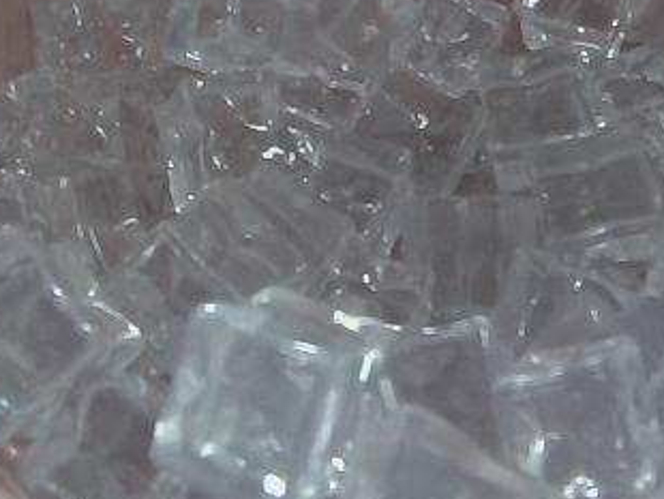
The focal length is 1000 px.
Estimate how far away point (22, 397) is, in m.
0.133
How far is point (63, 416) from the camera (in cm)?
13.4
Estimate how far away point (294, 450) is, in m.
0.135
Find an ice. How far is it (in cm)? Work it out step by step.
Position in the image: (262, 407)
Endpoints: (173, 384), (351, 439)
Apparent span = √((351 - 173)² + (439 - 384)²) = 186 px
True span ≈ 2.6 cm
Distance = focal length × true span / apparent span = 1000 × 2.6 / 186 = 14.0 cm
